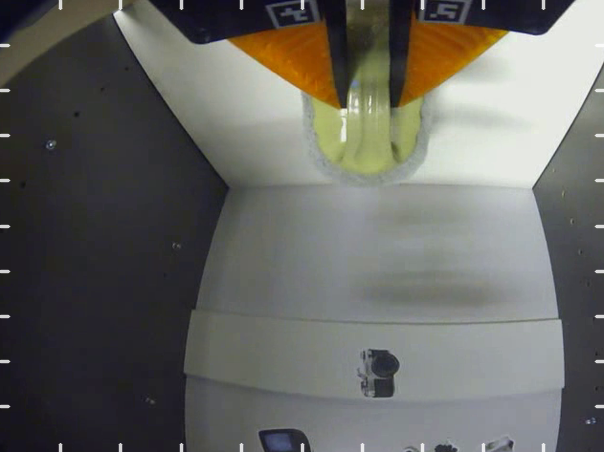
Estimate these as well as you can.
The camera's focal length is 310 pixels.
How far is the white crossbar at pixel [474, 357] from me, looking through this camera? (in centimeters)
20.6 cm
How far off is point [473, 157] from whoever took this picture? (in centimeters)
25.7 cm
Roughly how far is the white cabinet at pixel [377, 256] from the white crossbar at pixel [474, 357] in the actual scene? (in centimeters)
13.6 cm
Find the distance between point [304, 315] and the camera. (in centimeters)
26.5 cm
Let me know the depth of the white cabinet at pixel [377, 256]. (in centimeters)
27.8 cm
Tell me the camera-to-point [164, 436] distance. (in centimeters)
20.0 cm
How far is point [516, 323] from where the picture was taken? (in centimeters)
21.0 cm
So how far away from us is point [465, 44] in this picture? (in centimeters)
7.7 cm
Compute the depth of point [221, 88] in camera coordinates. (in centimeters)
23.6 cm
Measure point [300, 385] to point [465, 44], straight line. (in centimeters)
27.8 cm
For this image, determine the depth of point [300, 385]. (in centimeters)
23.2 cm
